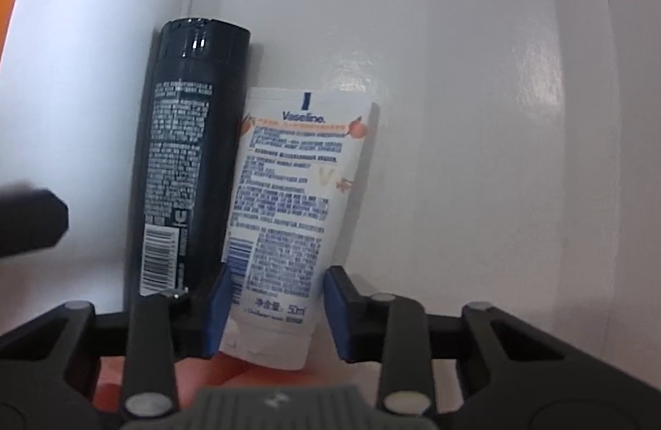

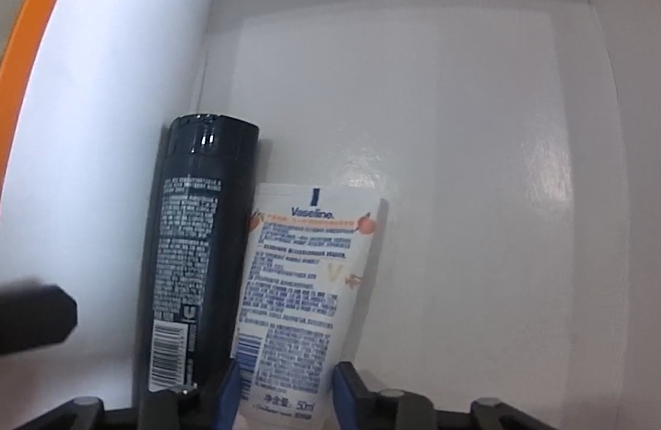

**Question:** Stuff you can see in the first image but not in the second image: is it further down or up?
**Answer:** Down

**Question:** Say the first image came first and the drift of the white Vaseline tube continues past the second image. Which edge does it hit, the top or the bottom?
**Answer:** The bottom

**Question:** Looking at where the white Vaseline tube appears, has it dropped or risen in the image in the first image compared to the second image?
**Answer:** Risen

